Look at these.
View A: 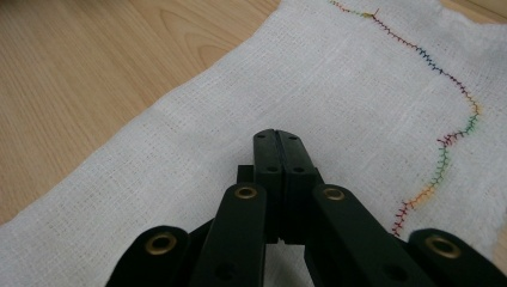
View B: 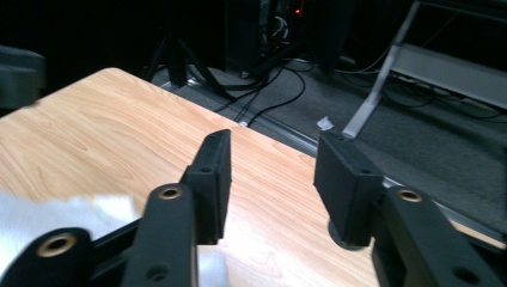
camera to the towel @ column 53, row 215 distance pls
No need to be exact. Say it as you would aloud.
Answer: Thirty-one centimetres.
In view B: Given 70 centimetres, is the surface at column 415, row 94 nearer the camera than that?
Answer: No.
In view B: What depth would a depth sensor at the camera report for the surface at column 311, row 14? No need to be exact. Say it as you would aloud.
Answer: One hundred sixty-nine centimetres.
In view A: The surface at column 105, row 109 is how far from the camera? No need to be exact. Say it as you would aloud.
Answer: Fourteen centimetres.
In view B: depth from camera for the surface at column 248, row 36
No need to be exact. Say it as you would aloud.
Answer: One hundred thirty-nine centimetres.
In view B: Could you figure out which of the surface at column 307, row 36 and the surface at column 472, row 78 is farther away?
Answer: The surface at column 307, row 36.
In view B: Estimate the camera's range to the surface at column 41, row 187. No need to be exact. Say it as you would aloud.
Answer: Thirty-four centimetres.
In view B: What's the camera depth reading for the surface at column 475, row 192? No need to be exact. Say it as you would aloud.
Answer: One hundred fourteen centimetres.
